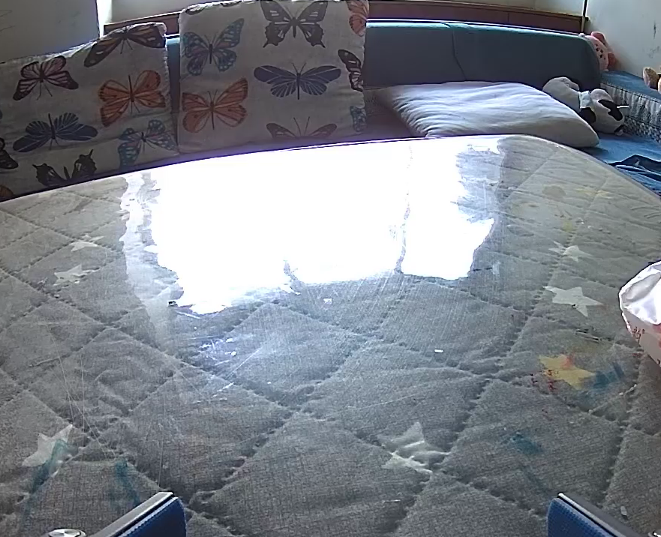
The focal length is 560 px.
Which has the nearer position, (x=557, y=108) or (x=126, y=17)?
(x=557, y=108)

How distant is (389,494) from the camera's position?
15.3 cm

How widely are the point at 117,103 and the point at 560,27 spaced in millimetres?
1985

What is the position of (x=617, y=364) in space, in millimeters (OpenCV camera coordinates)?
(116, 36, 204)

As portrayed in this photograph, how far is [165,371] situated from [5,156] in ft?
5.460

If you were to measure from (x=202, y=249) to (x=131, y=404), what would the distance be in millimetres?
130

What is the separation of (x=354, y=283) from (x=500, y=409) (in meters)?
0.105

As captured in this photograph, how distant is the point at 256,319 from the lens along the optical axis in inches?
9.55

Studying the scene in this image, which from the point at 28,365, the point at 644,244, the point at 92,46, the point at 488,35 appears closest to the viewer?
the point at 28,365

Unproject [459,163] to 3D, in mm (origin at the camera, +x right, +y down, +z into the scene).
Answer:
(102, -87, 440)

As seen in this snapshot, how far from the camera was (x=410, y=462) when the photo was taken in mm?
164

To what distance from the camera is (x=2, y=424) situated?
0.608 feet

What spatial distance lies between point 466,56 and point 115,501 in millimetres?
2099

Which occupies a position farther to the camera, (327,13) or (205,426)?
(327,13)

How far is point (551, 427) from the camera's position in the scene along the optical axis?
0.174 metres

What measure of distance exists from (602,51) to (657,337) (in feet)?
8.331

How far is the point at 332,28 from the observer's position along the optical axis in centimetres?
169.3

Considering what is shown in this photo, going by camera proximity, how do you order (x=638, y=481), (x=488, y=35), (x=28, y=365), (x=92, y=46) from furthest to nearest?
(x=488, y=35) > (x=92, y=46) > (x=28, y=365) > (x=638, y=481)

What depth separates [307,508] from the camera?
0.150 metres

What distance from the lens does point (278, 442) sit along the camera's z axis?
175 millimetres

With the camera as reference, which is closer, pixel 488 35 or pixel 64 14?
pixel 64 14

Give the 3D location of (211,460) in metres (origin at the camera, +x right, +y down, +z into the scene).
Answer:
(-0.038, 0.060, 0.168)

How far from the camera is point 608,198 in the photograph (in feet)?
1.259
